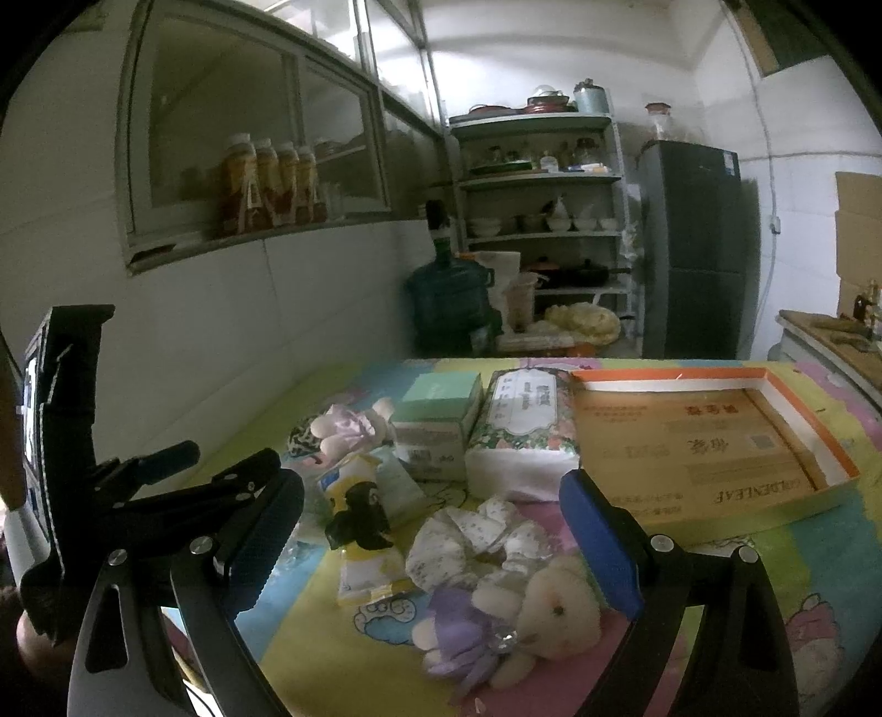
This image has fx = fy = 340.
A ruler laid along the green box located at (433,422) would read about 0.106 m.
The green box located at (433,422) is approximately 0.067 m in width.
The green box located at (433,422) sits 0.269 m from the camera.
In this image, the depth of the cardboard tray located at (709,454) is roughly 0.237 m.
